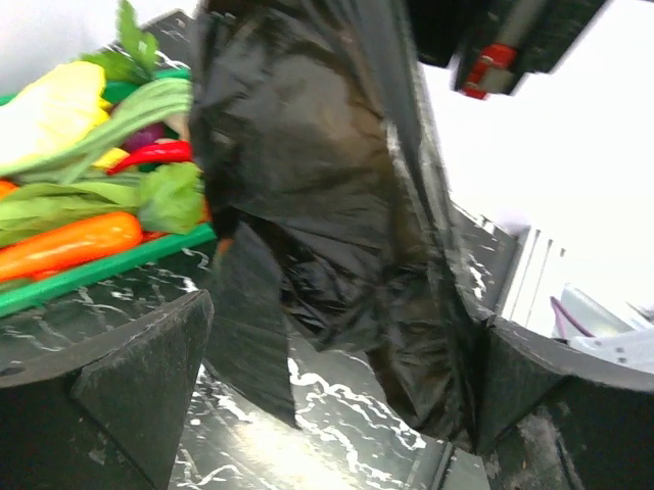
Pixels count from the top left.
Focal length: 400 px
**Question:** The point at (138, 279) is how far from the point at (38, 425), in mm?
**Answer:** Around 457 millimeters, point to point.

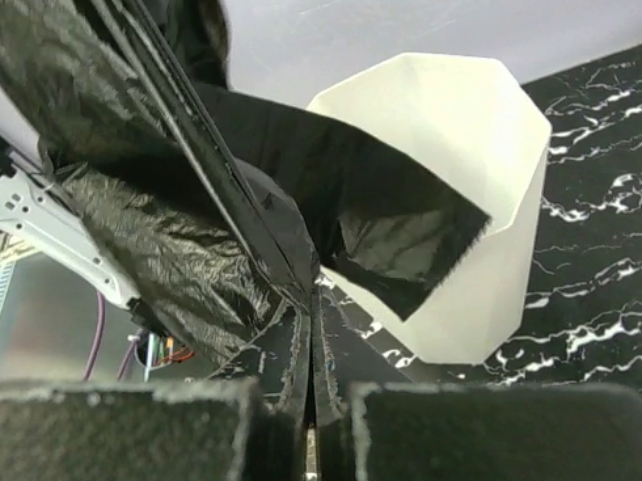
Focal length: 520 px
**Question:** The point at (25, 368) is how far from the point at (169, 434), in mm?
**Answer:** Around 949 millimeters, point to point.

